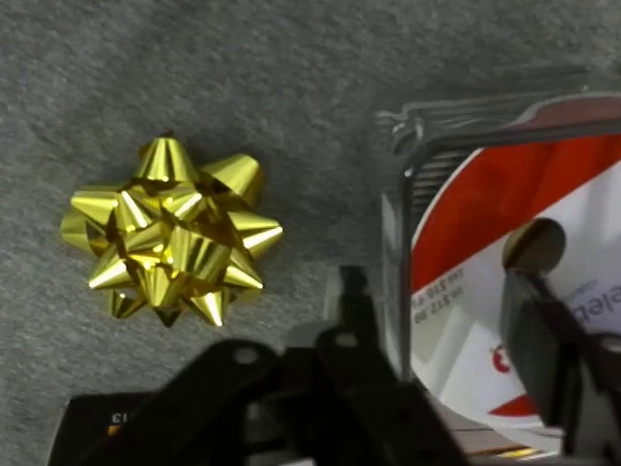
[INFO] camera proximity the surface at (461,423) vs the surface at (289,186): The surface at (461,423).
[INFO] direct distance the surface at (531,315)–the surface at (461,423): 50 mm.
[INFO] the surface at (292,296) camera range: 257 mm.
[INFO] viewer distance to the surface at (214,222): 220 mm.
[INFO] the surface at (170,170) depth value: 213 mm.
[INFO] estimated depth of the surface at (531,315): 152 mm.
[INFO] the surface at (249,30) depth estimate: 212 mm.
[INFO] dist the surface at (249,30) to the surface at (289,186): 55 mm.
